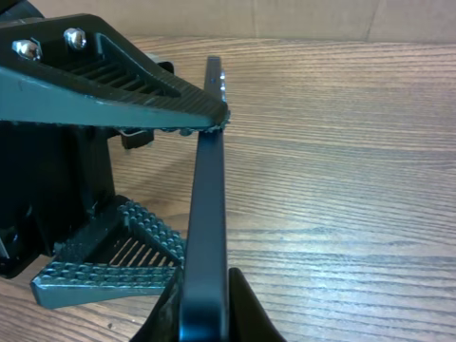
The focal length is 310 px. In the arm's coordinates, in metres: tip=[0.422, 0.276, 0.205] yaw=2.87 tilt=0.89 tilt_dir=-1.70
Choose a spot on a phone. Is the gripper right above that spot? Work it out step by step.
Phone: at (205, 218)
Spot straight below the gripper: (216, 283)
Offset right in the picture ≈ 0.003 m
Offset up in the picture ≈ 0.011 m
Picture right, in the arm's axes = (cos(yaw), sin(yaw)) = (cos(2.87), sin(2.87)) = (-0.963, 0.268)
Picture up, in the arm's axes = (-sin(yaw), cos(yaw)) = (-0.268, -0.963)
Move = offset right · picture right + offset up · picture up = 0.003 · (-0.963, 0.268) + 0.011 · (-0.268, -0.963) = (-0.006, -0.010) m
Goal = tip + move = (0.422, 0.276) + (-0.006, -0.010) = (0.416, 0.266) m
Distance to move = √((-0.006)² + (-0.010)²) = 0.012 m
Lined up (within 0.02 m)? 0.012 < 0.02, so yes
